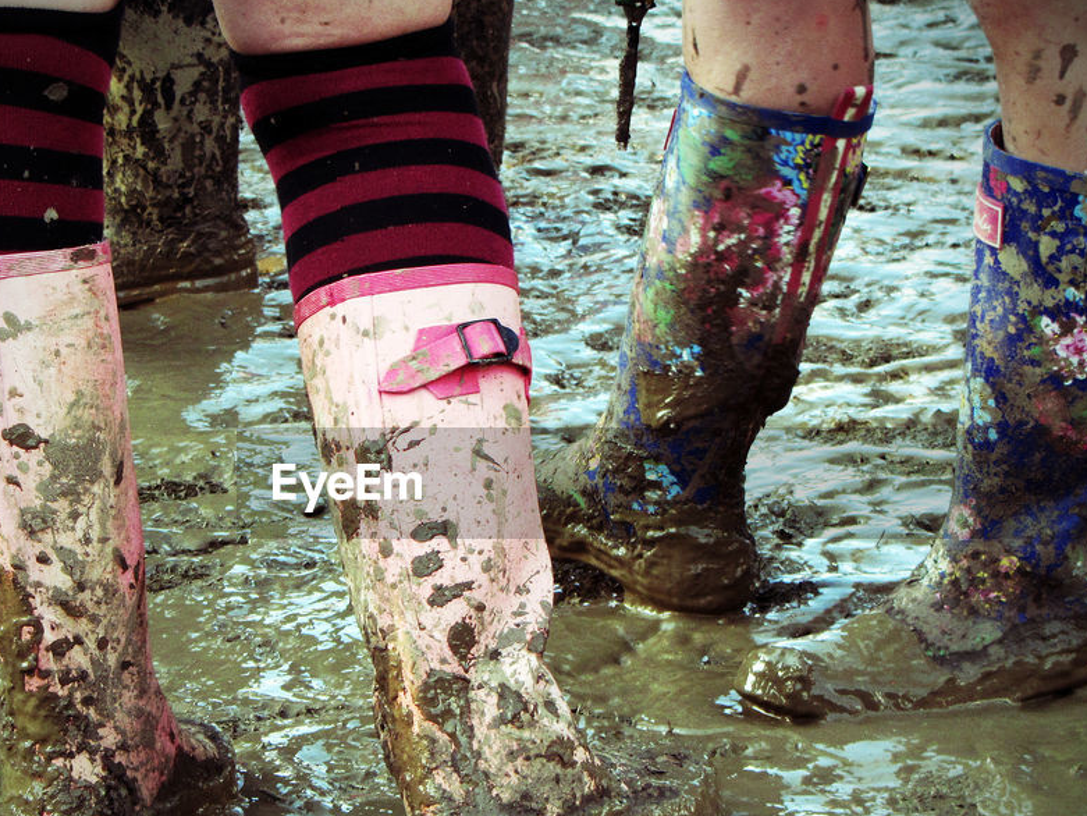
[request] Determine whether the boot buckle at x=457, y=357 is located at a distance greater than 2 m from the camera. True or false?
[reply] false
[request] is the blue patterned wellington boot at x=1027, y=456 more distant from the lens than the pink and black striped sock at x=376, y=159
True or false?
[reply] true
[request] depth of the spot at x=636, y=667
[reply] 1.41 m
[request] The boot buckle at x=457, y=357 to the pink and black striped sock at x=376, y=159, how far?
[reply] 0.12 m
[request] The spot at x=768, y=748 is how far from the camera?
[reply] 1.29 m
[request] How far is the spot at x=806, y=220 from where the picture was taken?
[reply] 1.40 m
